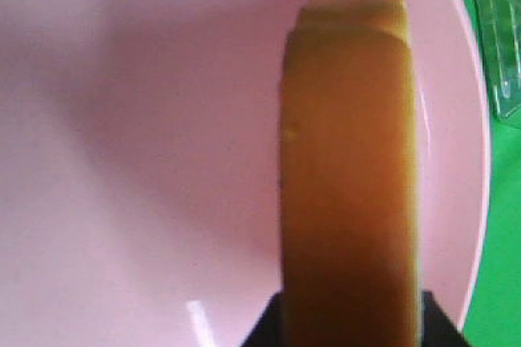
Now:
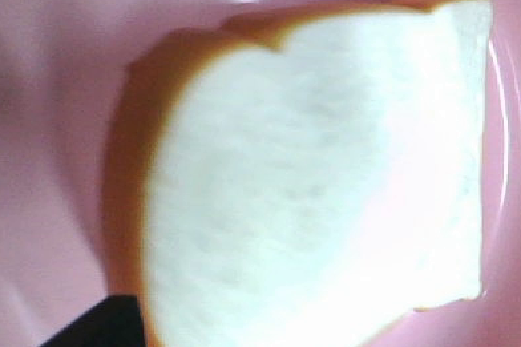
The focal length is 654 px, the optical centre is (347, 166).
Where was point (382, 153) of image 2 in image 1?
hidden
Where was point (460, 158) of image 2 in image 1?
hidden
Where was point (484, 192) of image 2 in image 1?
hidden
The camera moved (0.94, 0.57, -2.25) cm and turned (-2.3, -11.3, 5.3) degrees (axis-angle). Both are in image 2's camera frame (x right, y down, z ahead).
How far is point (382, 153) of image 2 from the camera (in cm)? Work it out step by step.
In image 1: hidden, so can't triangulate
Depth by eye ≈ 19.4 cm
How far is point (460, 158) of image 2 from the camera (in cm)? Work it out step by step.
In image 1: hidden, so can't triangulate
Depth by eye ≈ 21.4 cm
